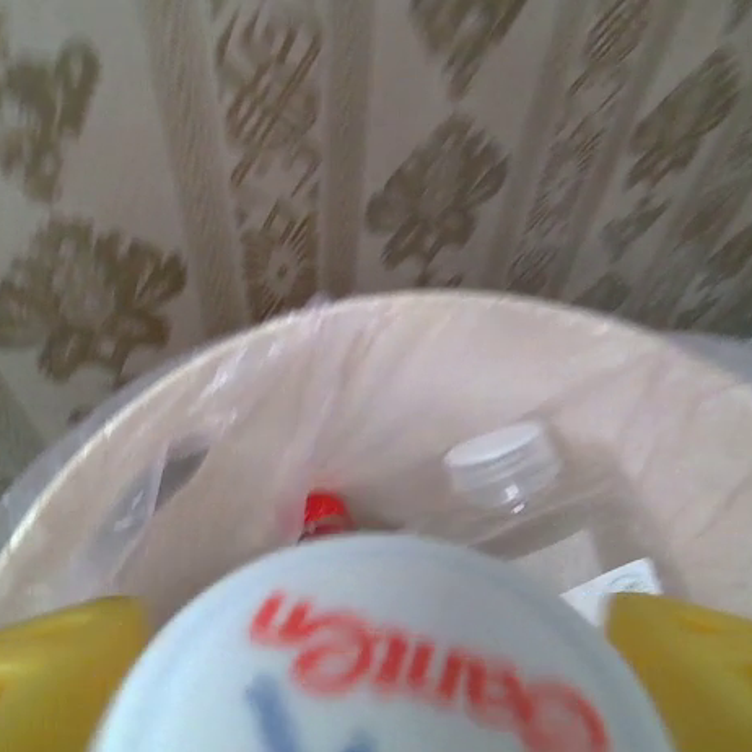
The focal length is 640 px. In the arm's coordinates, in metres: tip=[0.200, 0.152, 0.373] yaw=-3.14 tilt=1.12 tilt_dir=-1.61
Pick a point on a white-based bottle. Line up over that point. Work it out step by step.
White-based bottle: pixel (381, 700)
Where the gripper would land: (374, 623)
Gap right in the image ≈ -0.003 m
Gap up in the image ≈ -0.017 m
Image right, in the arm's axes = (cos(yaw), sin(yaw)) = (cos(-3.14), sin(-3.14)) = (-1.000, -0.002)
Image up, in the arm's axes = (-sin(yaw), cos(yaw)) = (0.002, -1.000)
Move = gap right × image right + gap up × image up = -0.003 × (-1.000, -0.002) + (-0.017) × (0.002, -1.000) = (0.003, 0.017) m
New position = tip + move = (0.200, 0.152) + (0.003, 0.017) = (0.203, 0.169) m
Length of the move = √(0.003² + 0.017²) = 0.017 m
Lined up to begin with (within 0.02 m)? 0.017 < 0.02, so yes
